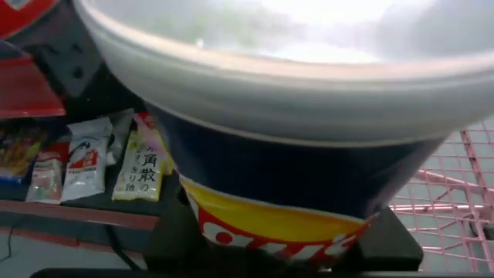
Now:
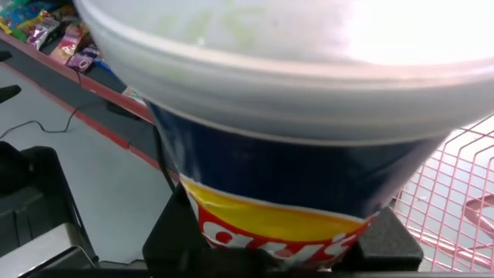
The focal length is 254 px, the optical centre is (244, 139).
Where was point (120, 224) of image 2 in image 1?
out of view
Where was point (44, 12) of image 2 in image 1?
out of view
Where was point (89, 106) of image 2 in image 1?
[26, 218]
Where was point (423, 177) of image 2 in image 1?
hidden
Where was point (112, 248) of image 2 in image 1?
out of view
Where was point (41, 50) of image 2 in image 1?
out of view
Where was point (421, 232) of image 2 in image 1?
hidden
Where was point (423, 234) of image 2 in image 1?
hidden
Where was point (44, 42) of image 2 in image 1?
out of view
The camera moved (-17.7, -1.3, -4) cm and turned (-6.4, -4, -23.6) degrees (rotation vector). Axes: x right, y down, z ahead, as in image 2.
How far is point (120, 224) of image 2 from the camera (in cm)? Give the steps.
In image 1: out of view, so can't triangulate
Depth by eye ~ 107.6 cm
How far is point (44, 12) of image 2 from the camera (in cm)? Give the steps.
In image 1: out of view, so can't triangulate
Depth by eye ~ 106.9 cm
